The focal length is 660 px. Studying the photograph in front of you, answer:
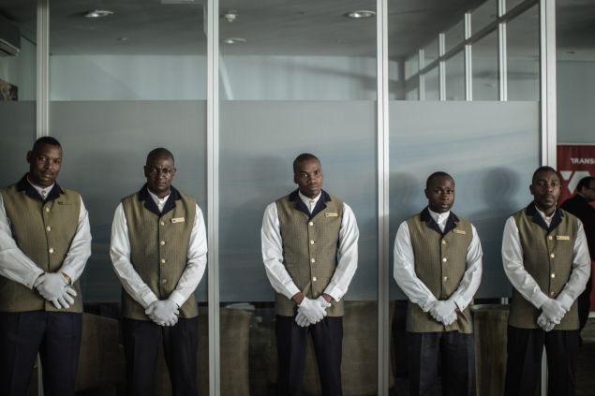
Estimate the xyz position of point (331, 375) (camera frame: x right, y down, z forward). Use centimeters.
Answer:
(19, 101, 376)

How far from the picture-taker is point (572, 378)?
3.84 meters

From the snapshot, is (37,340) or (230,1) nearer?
(37,340)

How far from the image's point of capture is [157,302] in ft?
11.6

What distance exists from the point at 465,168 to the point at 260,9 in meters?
1.70

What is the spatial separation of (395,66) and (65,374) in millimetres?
2711

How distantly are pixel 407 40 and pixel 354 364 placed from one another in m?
2.12

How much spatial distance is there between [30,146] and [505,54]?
321 cm

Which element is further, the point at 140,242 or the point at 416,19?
the point at 416,19

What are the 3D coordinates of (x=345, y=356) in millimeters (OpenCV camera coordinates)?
(304, 1009, 4215)

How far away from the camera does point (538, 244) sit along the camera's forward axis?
389cm

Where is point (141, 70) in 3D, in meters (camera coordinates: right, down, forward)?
(-0.98, -0.80, 4.16)

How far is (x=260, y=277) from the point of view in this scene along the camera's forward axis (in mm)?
4176

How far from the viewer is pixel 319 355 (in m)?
3.77

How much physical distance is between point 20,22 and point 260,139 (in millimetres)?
1701

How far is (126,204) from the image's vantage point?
12.4 ft

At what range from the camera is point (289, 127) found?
422cm

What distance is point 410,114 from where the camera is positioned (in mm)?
4285

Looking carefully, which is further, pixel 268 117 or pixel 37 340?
pixel 268 117

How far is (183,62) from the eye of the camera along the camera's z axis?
417 cm

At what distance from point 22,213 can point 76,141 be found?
74 centimetres
